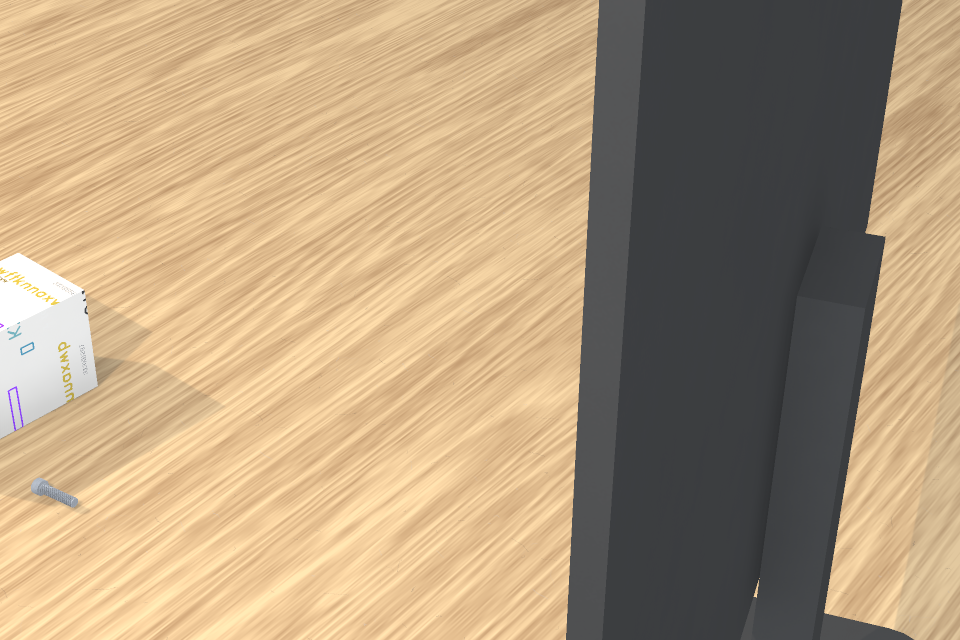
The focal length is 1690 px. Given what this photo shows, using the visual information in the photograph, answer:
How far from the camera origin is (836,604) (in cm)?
89.3

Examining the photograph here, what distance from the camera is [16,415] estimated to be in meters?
1.008

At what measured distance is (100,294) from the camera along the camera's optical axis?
1141 mm

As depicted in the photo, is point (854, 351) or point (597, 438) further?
point (854, 351)

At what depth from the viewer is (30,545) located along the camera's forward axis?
0.926 m

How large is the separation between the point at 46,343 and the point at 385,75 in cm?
51.6

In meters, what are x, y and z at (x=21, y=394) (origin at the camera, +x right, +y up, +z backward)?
(-0.272, -0.044, -1.005)

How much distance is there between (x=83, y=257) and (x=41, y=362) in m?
0.188

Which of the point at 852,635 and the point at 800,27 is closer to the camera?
the point at 800,27

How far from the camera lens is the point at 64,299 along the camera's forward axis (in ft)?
3.290

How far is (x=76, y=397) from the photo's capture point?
3.413ft

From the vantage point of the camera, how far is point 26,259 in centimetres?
103.9

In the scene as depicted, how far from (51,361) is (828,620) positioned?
47.7 cm

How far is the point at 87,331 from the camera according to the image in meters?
1.027

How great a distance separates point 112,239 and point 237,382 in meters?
0.206

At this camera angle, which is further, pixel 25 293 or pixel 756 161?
pixel 25 293

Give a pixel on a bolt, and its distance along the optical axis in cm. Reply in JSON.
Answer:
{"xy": [52, 492], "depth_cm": 95.4}

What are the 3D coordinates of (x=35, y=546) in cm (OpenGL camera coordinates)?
(-24.3, -12.4, -92.5)
